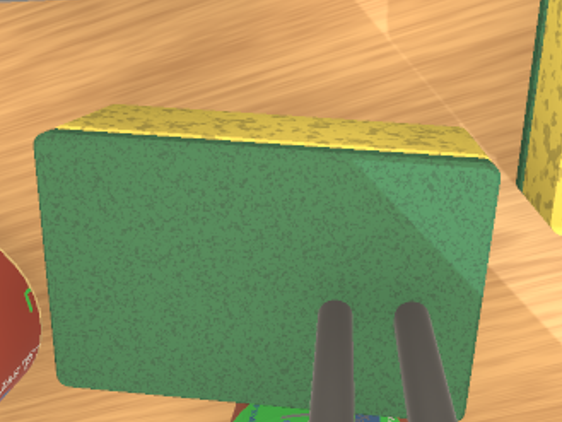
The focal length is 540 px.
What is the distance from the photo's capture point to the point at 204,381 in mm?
143

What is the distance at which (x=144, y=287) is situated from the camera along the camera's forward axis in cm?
13.5

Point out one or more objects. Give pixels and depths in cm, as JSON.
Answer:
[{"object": "sponge", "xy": [257, 248], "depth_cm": 12.7}]

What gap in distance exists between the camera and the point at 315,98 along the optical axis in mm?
150

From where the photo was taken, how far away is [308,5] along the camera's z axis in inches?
5.57

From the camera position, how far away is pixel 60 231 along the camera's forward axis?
0.435 ft

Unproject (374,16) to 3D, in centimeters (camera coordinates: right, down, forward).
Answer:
(2.5, -5.3, 14.0)

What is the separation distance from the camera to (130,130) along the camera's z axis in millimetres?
129

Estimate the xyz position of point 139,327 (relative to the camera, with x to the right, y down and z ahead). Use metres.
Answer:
(-0.034, 0.028, 0.139)

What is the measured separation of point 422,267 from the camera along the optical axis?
0.403 feet

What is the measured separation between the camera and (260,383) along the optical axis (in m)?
0.141
